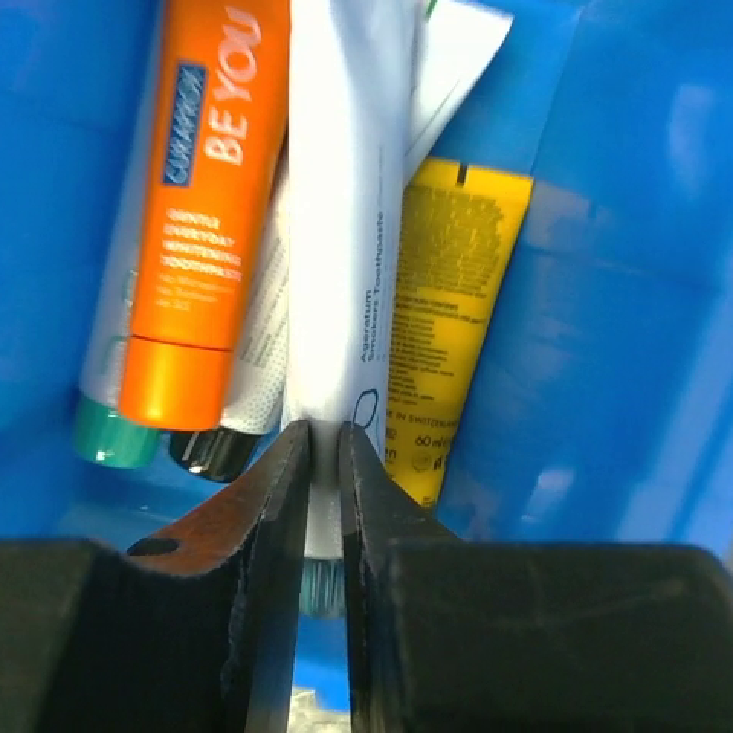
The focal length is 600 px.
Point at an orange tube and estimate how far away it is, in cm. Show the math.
Pixel: (220, 118)
Opposite edges: (146, 205), (262, 218)
Size in pixels = √((262 − 146)² + (218 − 205)²) = 117 px
Actual size ≈ 3.0 cm
Distance = focal length × actual size ÷ size in pixels = 600 × 3.0 ÷ 117 = 15.4 cm
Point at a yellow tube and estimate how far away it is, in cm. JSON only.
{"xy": [461, 209], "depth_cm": 19.0}
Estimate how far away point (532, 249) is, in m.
0.185
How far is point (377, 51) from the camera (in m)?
0.144
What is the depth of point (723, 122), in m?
0.107
